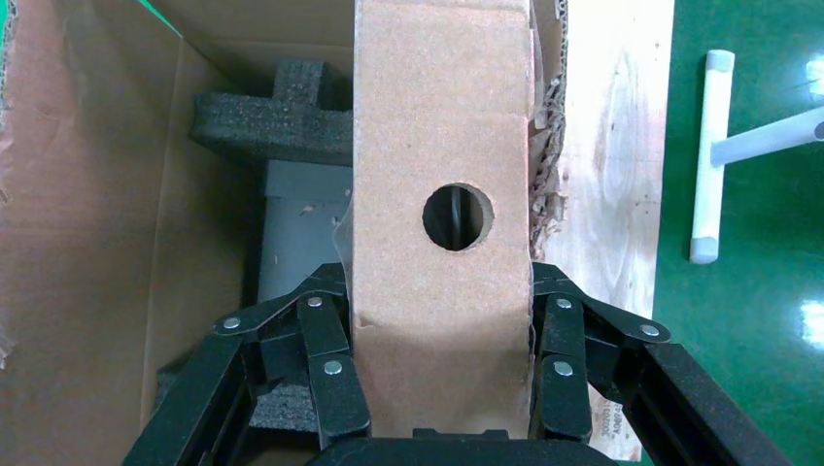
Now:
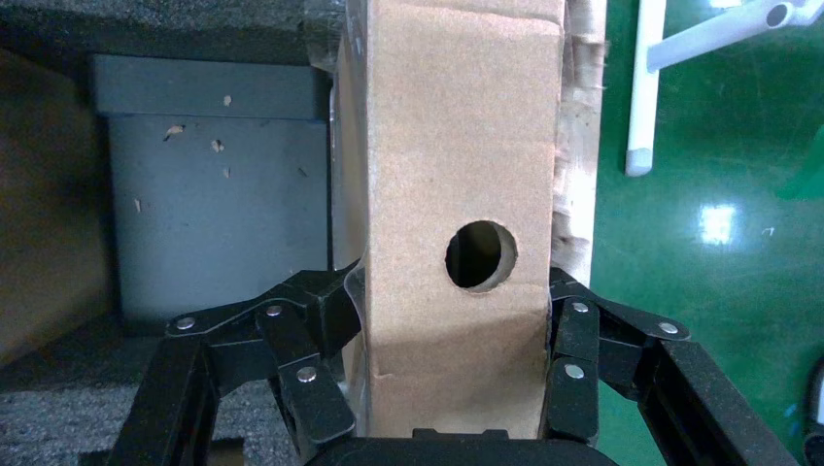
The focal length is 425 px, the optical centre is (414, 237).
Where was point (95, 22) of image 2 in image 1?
[280, 146]
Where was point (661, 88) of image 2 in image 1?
[727, 182]
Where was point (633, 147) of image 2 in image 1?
[697, 235]
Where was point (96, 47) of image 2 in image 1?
[270, 155]
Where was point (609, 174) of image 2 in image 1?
[673, 261]
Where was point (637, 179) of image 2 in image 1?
[703, 267]
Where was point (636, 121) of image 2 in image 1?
[701, 211]
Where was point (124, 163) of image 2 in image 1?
[272, 229]
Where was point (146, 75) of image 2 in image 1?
[297, 173]
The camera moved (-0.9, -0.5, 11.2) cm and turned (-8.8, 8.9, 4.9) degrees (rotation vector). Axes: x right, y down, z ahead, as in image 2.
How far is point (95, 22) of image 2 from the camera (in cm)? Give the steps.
Same point in image 1: (280, 146)
Lens distortion: small
Without the rotation = (280, 146) rotated by (8.8, -8.9, -4.9) degrees = (183, 82)
Shift in x = 183 - 95 = 88 px
Pixels from centre = 183 - 414 = -231 px
Depth = (focal length * move right - pixels from centre * move ahead) / shift = (425 * (-0.9) - (-231) * 11.2) / 88 = (-382.5 - (-2587.2)) / 88 = 2204.7 / 88 = 25.1 cm
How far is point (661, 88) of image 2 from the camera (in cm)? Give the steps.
Same point in image 1: (727, 182)
Lens distortion: small
Without the rotation = (727, 182) rotated by (8.8, -8.9, -4.9) degrees = (636, 100)
Shift in x = 636 - 661 = -25 px
Pixels from centre = 636 - 414 = 222 px
Depth = (focal length * move right - pixels from centre * move ahead) / shift = (425 * (-0.9) - 222 * 11.2) / (-25) = (-382.5 - 2486.4) / (-25) = -2868.9 / (-25) = 114.8 cm
